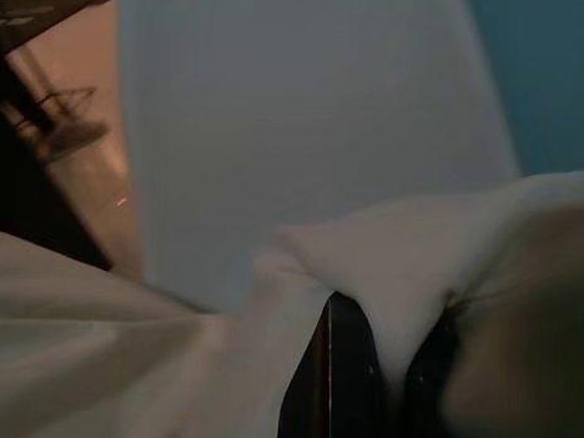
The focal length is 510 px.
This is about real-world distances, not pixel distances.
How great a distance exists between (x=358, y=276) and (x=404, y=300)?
0.01 m

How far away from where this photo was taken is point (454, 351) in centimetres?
7.8

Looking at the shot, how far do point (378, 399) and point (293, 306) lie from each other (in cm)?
4.9

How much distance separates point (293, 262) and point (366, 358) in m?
0.05

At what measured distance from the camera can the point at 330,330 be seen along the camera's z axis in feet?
0.26

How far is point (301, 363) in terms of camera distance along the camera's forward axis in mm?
80

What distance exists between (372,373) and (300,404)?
1.2 cm

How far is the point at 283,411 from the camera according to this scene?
7.6 cm

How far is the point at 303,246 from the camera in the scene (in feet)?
0.41

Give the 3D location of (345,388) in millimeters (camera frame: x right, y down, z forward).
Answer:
(8, 25, 73)

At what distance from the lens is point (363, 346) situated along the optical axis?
0.08 metres

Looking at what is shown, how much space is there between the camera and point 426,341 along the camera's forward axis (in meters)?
0.08

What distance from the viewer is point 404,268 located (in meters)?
0.09

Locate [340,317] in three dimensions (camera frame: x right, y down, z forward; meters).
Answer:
(0.008, 0.016, 0.082)

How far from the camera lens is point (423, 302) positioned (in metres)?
0.08

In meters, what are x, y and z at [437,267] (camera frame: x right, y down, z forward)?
(0.026, 0.009, 0.088)

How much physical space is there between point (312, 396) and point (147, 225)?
429mm
